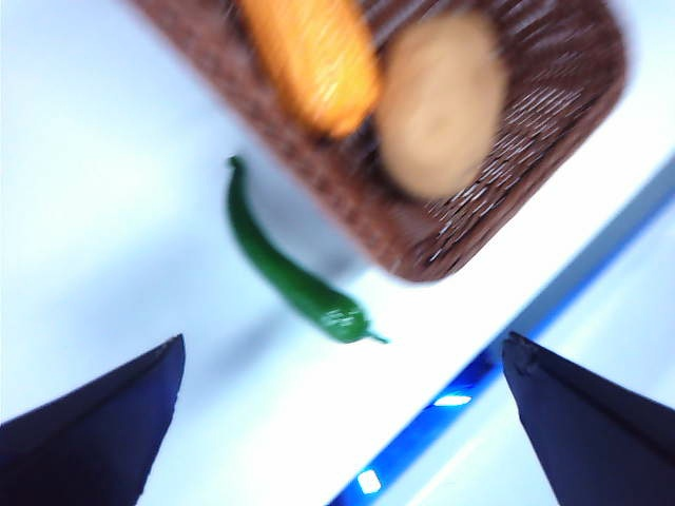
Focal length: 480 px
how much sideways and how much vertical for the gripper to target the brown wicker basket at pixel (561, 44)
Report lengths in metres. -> right 0.138 / up 0.089
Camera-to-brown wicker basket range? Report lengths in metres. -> 0.309
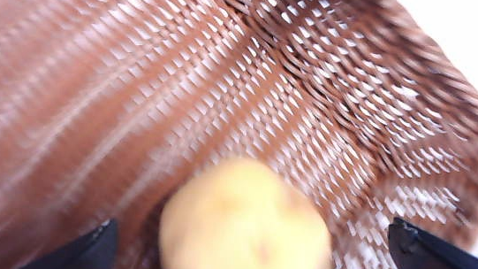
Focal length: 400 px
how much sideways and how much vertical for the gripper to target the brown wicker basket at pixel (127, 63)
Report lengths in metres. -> left 0.062 / up 0.043
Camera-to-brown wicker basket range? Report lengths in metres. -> 0.193
